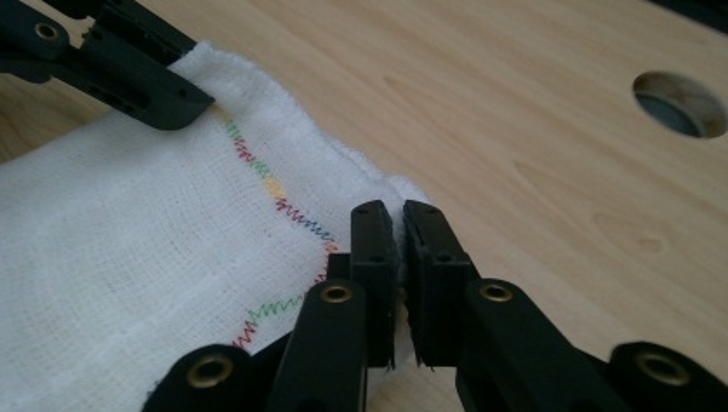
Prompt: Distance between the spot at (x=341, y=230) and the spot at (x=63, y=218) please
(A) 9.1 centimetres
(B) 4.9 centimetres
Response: (A)

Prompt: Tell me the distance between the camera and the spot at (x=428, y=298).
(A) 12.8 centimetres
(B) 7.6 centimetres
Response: (B)

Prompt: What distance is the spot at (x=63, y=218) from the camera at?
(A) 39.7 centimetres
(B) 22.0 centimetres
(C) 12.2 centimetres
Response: (C)

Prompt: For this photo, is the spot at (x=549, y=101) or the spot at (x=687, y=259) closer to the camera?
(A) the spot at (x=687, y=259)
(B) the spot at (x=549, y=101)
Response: (A)

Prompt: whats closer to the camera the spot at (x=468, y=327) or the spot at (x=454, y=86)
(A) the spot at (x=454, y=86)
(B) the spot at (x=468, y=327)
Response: (B)

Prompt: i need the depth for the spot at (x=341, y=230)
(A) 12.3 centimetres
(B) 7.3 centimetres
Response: (A)

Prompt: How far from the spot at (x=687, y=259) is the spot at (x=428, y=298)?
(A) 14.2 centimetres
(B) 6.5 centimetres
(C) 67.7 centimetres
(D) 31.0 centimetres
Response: (A)

